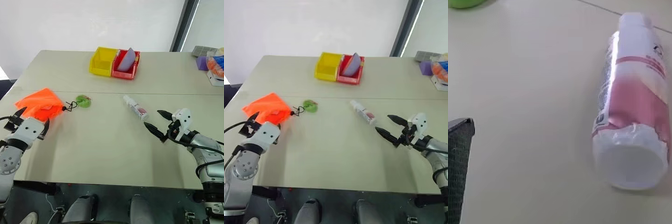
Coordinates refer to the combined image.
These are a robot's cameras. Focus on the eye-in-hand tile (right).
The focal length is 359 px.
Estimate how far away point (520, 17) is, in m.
0.33
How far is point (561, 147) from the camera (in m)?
0.20
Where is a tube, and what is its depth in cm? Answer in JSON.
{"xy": [633, 114], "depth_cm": 16.5}
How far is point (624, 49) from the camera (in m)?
0.21
